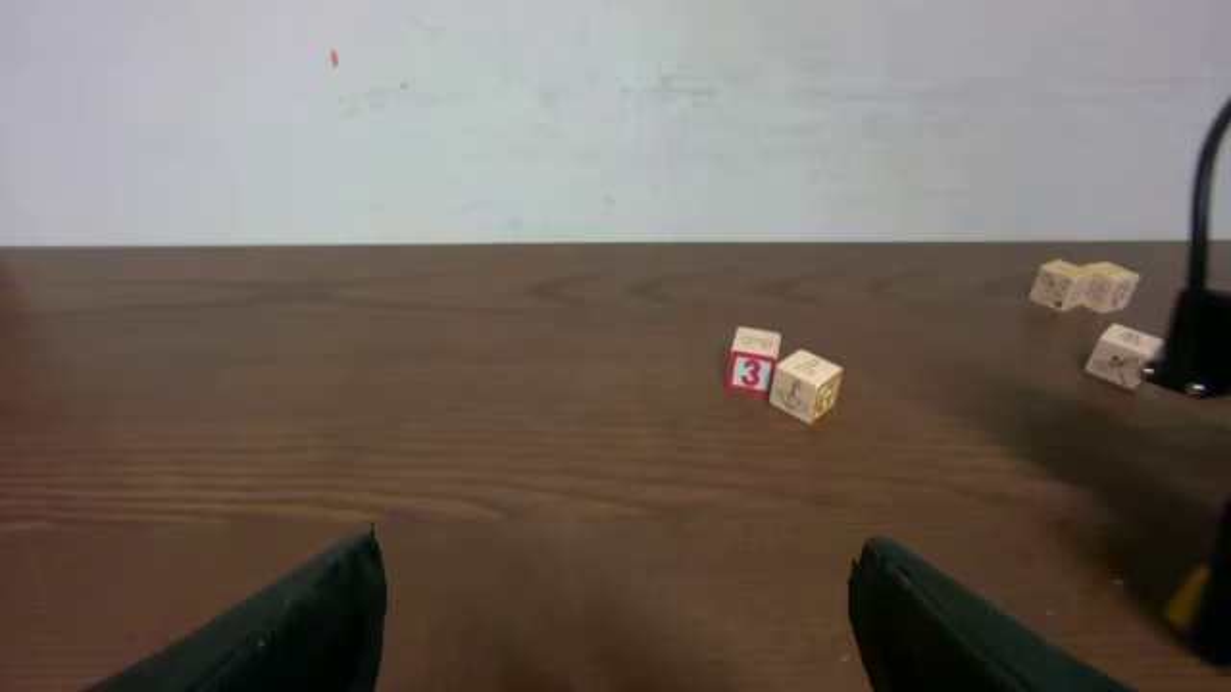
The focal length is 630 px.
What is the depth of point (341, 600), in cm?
8.1
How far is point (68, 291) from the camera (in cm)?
52.9
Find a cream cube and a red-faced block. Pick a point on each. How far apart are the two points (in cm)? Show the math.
Cream cube: at (1058, 291), depth ≈ 50.1 cm
Red-faced block: at (754, 346), depth ≈ 40.0 cm
Difference in the image plane ≈ 27.3 cm
Depth difference = 50.1 − 40.0 = 10.1 cm
Straight-line distance = √(difference in the image plane² + depth difference²) = √(27.3² + 10.1²) = 29.1 cm
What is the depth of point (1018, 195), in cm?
60.5
